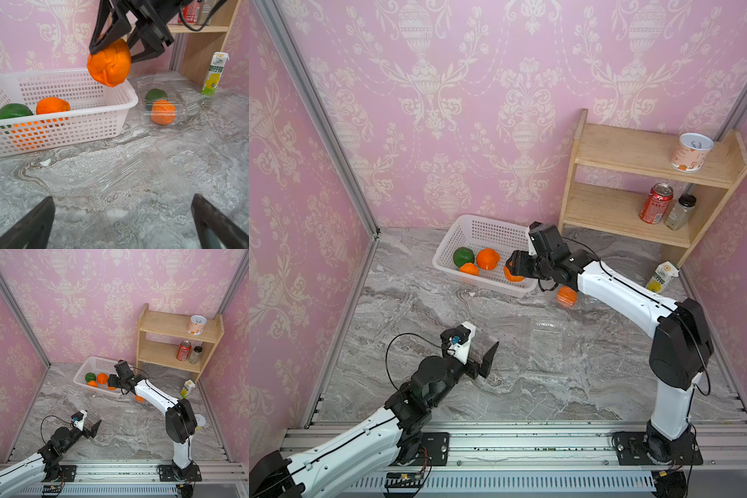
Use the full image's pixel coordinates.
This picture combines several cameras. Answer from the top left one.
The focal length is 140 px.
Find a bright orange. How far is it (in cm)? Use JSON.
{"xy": [163, 111], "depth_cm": 36.6}
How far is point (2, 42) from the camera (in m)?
0.42
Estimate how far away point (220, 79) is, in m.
0.69
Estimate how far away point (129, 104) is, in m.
0.28
